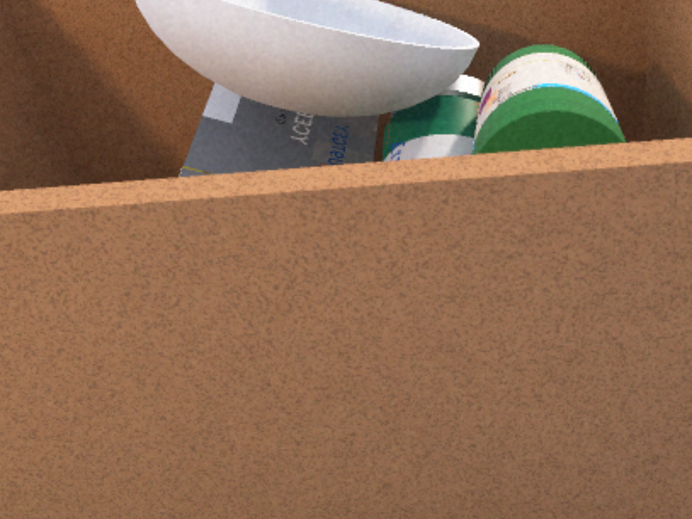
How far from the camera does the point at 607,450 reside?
32.8 cm

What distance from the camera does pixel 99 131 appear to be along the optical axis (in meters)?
0.619

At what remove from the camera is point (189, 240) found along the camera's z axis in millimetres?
281

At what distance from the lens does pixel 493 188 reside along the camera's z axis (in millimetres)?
256

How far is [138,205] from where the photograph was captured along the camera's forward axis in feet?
0.899

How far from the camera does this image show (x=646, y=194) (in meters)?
0.251

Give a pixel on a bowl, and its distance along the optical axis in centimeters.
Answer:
[291, 46], 36.2 centimeters
